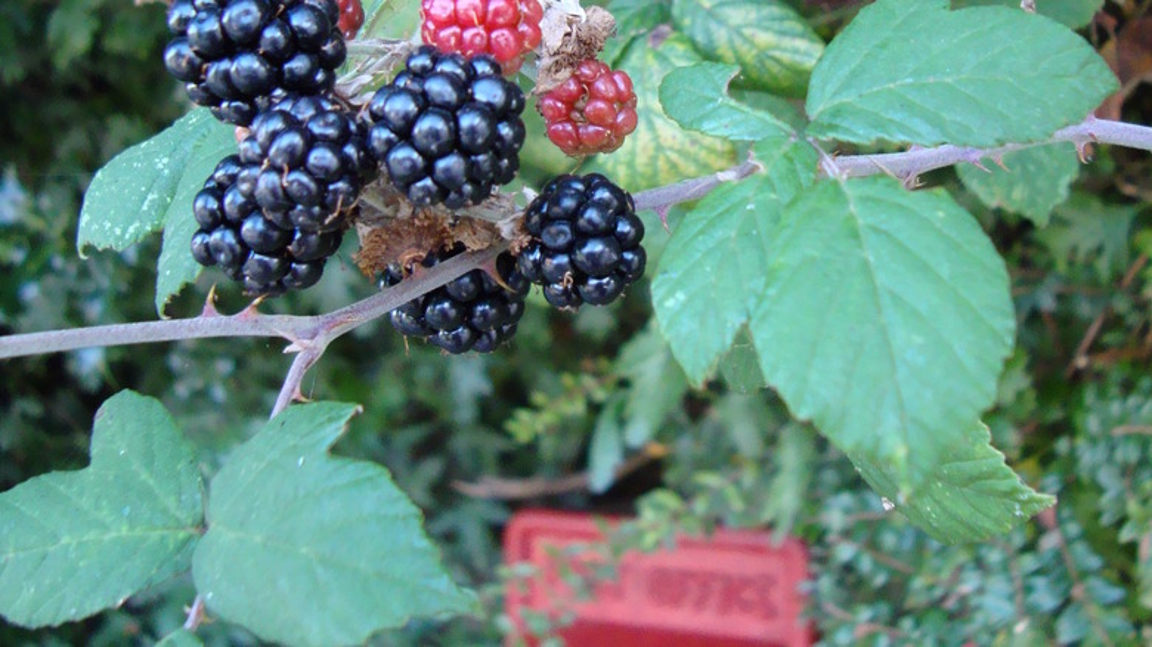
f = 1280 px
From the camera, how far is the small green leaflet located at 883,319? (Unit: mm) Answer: roughly 157 mm
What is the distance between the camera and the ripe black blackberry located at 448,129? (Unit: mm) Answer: roughly 167 mm
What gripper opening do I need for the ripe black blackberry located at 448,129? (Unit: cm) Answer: roughly 2.1 cm
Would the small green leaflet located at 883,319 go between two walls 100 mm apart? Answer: yes
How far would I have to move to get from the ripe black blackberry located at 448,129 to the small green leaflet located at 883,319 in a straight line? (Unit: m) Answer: roughly 0.061 m
